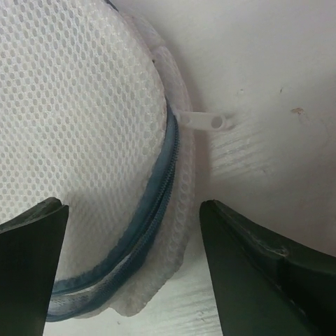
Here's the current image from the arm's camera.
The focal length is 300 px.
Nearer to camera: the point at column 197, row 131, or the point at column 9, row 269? The point at column 9, row 269
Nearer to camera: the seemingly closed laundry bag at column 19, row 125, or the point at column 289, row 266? The point at column 289, row 266
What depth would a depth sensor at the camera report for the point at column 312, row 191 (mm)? Approx. 138mm
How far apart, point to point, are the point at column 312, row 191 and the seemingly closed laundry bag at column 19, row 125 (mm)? Approx. 137mm
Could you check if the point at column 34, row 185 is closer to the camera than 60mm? No
